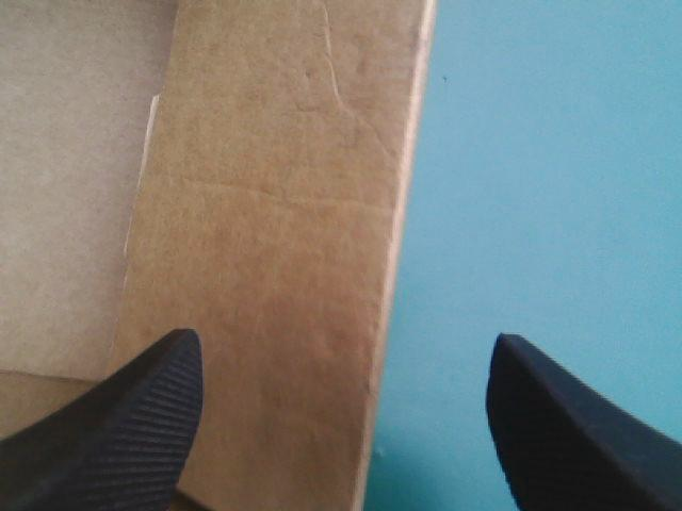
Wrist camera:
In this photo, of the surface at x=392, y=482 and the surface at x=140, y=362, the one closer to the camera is the surface at x=140, y=362.
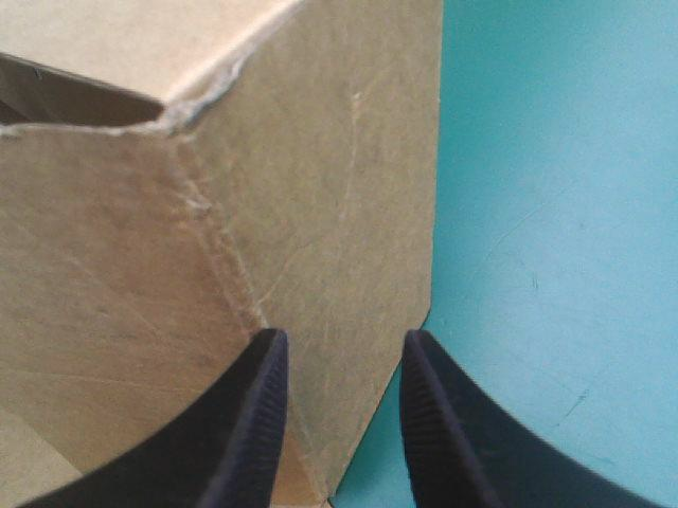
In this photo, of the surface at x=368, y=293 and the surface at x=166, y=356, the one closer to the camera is the surface at x=166, y=356.
